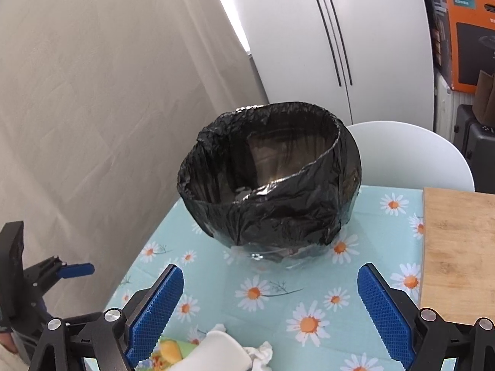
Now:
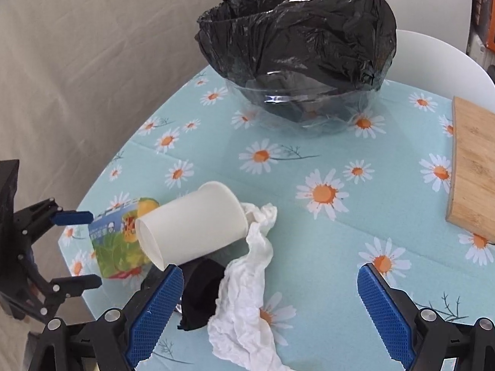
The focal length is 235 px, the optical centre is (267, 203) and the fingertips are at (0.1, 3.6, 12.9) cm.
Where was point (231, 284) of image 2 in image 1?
out of view
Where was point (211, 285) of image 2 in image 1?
out of view
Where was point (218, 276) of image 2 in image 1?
out of view
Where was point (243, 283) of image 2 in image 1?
out of view
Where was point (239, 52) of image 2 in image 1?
[220, 228]
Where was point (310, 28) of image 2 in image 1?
[277, 220]
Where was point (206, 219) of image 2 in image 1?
[219, 365]
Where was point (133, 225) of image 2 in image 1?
[160, 363]
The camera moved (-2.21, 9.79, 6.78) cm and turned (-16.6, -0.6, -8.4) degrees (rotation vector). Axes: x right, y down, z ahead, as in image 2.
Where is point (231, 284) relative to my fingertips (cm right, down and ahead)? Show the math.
In image 1: out of view, so can't triangulate
Estimated depth: about 20.3 cm
Right of the camera: about -3.2 cm
Down from the camera: about 7.4 cm
From the fingertips = (right, down, depth) - fingertips = (-3.2, 7.4, 20.3) - (0.1, 3.6, 12.9) = (-3.3, 3.8, 7.4) cm
Would closing now pinch that exact spot? no
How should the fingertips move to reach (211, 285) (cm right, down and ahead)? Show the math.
In image 1: out of view, so can't triangulate
Estimated depth: about 20.1 cm
Right of the camera: about -5.1 cm
Down from the camera: about 7.5 cm
From the fingertips = (right, down, depth) - fingertips = (-5.1, 7.5, 20.1) - (0.1, 3.6, 12.9) = (-5.2, 3.9, 7.2) cm
Would closing now pinch that exact spot? no
